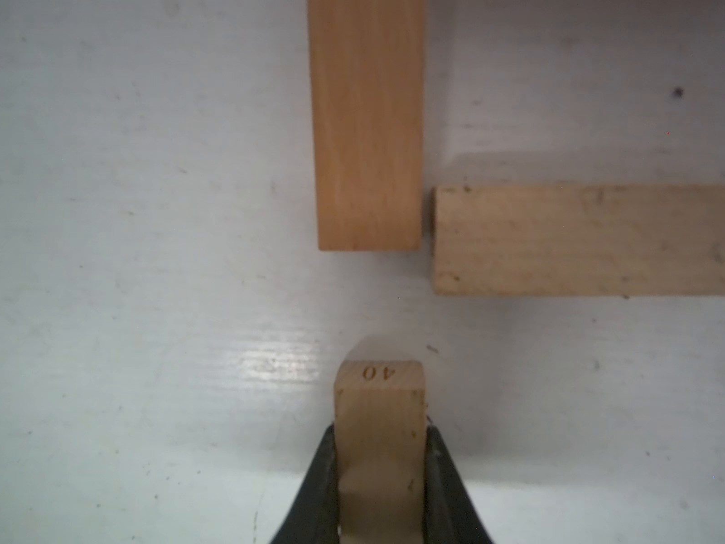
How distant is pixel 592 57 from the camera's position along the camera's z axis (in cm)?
6.8

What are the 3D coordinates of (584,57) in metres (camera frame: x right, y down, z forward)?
(0.052, -0.047, 0.068)

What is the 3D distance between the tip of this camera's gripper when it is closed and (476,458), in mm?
31

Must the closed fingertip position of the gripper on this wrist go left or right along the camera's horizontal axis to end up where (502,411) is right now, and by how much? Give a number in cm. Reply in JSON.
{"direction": "right", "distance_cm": 3.7}

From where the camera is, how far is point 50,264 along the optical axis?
9.3 cm

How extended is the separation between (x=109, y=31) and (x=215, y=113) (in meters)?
0.030

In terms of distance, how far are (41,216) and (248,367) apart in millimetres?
69

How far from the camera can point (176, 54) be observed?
0.077m

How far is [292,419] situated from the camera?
98 millimetres

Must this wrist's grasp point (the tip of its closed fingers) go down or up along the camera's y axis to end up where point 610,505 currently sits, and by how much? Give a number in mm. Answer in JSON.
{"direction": "down", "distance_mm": 21}

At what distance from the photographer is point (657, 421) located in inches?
3.44

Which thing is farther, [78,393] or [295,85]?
[78,393]

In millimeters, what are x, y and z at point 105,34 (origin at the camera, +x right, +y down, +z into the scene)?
(-62, -54, 78)

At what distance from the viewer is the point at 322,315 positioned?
0.293 ft

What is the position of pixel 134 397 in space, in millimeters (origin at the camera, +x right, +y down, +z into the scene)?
(-72, 37, 101)

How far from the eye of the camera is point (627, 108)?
0.070 meters

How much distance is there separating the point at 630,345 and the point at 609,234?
1.56 inches

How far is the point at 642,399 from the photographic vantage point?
0.086 metres

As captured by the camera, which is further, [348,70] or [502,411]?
[502,411]

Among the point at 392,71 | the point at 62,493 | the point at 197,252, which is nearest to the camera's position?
the point at 392,71

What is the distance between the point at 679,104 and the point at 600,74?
0.068 ft

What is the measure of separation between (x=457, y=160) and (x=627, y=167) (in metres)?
0.042

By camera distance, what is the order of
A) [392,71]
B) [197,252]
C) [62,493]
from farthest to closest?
[62,493] → [197,252] → [392,71]

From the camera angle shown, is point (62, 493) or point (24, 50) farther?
point (62, 493)

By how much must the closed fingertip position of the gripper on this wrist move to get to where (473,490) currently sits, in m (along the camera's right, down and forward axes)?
(0.031, 0.017, 0.004)

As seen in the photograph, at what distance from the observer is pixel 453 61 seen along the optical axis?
7.1 cm

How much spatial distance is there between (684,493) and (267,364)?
139 mm
